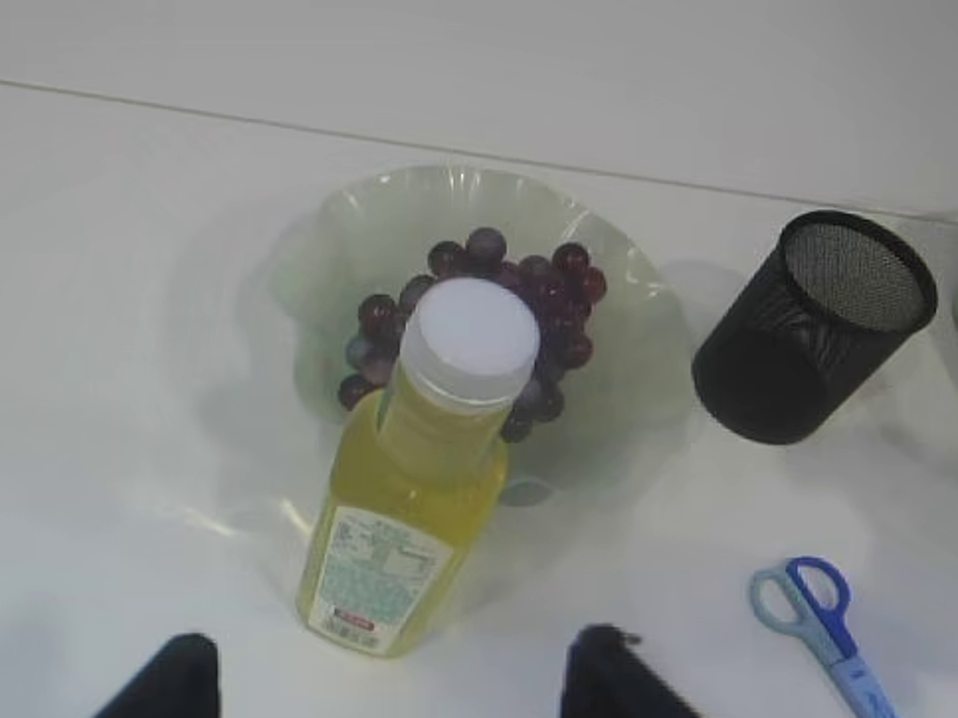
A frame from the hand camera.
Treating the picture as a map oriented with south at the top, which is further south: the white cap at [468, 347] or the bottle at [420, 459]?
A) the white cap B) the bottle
A)
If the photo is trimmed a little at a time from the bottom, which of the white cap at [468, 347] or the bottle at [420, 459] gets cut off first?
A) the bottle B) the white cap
A)
